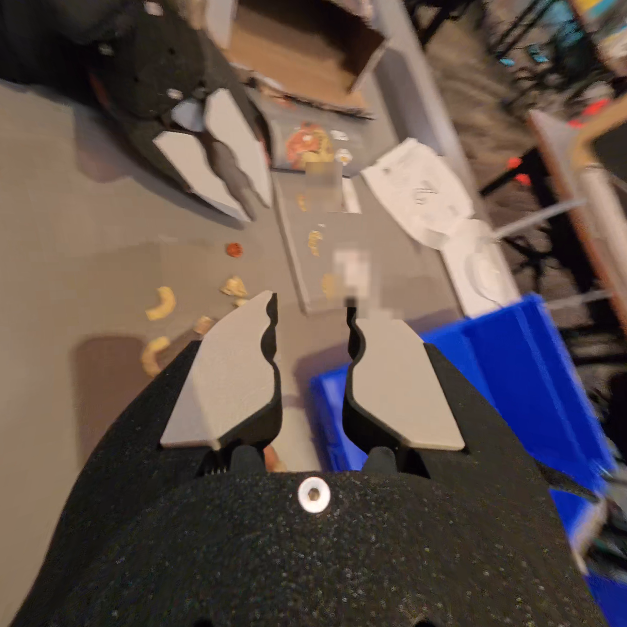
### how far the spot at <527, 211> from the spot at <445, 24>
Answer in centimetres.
It's about 243.2 centimetres.

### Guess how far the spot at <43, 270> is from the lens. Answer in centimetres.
20.2 centimetres or so.

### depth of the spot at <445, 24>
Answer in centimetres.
That's 301.7 centimetres.

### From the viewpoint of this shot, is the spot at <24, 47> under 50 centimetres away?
Yep

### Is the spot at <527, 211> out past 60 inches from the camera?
Yep

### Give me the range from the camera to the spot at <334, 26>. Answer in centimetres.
About 45.9 centimetres from the camera.

